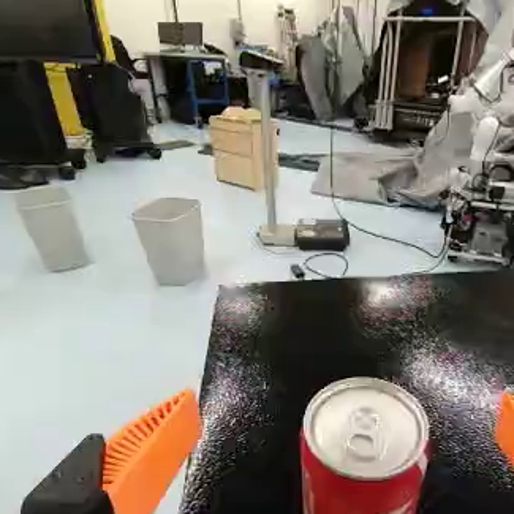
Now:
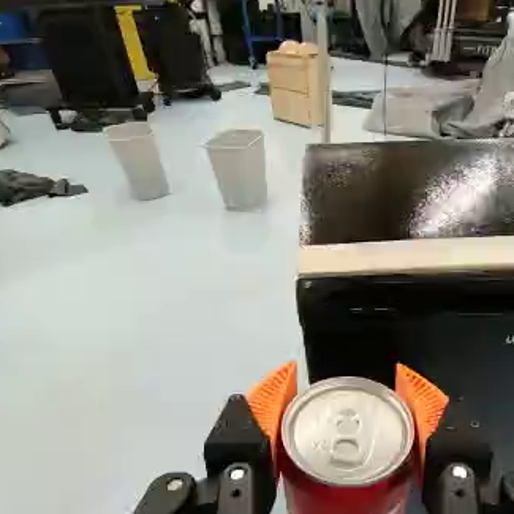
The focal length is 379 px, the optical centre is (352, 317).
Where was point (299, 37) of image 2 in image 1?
[246, 101]
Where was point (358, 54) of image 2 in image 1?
[304, 118]
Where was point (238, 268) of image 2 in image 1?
[163, 359]
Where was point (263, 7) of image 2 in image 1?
[209, 70]
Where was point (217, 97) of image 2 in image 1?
[157, 156]
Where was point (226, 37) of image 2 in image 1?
[172, 96]
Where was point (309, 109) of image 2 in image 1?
[253, 172]
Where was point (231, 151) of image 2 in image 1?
[161, 223]
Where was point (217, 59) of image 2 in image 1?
[161, 117]
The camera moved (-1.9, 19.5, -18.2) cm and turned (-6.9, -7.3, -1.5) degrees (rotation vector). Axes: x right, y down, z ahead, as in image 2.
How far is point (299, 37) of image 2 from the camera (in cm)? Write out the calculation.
Same point in image 1: (246, 101)
Lens distortion: small
Corrected for the turn = (246, 101) rotated by (6.9, 7.3, 1.5) degrees = (297, 41)
Shift in y = 41 − 37 = 4 px, too small to triangulate
Depth by eye ≈ 632.4 cm
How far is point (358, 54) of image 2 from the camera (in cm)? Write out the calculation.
Same point in image 1: (304, 118)
Lens distortion: small
Corrected for the turn = (304, 118) rotated by (6.9, 7.3, 1.5) degrees = (357, 57)
Shift in y = 57 − 54 = 3 px, too small to triangulate
Depth by eye ≈ 676.3 cm
